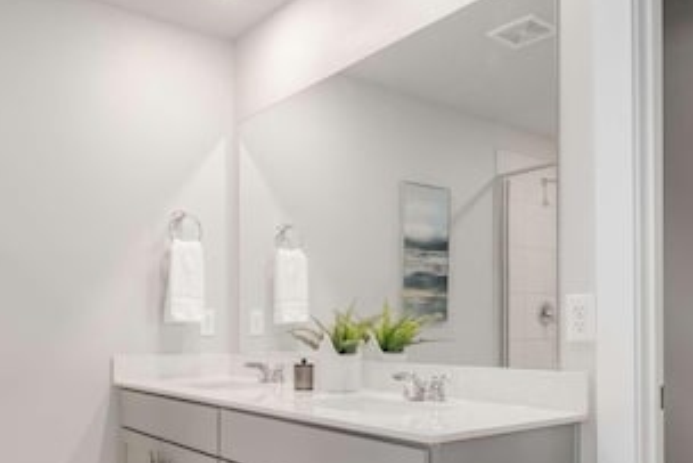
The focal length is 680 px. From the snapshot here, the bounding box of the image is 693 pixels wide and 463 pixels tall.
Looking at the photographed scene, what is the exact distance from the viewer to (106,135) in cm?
286

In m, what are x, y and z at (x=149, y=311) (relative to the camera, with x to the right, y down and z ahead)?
(-0.86, 0.35, 2.87)

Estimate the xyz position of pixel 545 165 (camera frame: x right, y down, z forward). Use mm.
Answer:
(530, -166, 1901)

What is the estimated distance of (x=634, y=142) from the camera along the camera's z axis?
66.3 inches

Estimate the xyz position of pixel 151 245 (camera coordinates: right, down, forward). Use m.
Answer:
(-0.85, 0.07, 2.92)

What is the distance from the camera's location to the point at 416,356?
7.27ft

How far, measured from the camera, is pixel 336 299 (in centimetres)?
256

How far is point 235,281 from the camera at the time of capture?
10.3 feet

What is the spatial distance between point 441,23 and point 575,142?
0.66 metres

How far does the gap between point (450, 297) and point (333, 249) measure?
0.60 meters

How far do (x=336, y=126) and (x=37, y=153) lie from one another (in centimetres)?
117

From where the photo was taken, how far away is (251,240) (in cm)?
304

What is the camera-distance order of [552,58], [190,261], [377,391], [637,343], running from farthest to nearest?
[190,261] → [377,391] → [552,58] → [637,343]

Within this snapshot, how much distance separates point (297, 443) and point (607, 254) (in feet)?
2.93

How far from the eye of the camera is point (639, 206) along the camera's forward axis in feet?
5.45

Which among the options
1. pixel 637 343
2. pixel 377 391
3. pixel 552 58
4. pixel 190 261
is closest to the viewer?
pixel 637 343

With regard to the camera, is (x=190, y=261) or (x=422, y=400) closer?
(x=422, y=400)

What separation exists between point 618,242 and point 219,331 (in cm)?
192

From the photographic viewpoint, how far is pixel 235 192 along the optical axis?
3.19m

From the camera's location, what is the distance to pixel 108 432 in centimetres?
270

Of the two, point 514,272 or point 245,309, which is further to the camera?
point 245,309

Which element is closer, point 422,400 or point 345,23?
point 422,400

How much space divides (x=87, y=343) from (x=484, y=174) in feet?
5.57
